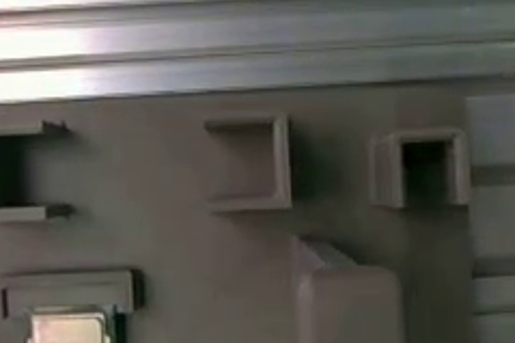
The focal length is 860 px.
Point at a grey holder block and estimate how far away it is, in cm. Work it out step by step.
Location: (352, 324)
Endpoints: (298, 312), (401, 307)
Size in the image = sqrt((401 - 298)**2 + (312 - 307)**2) = 103 px
Actual size ~ 2.7 cm
Depth = focal length * actual size / size in the image = 860 * 2.7 / 103 = 22.5 cm
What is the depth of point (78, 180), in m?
0.366
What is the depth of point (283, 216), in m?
0.366
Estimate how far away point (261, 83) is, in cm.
37.5
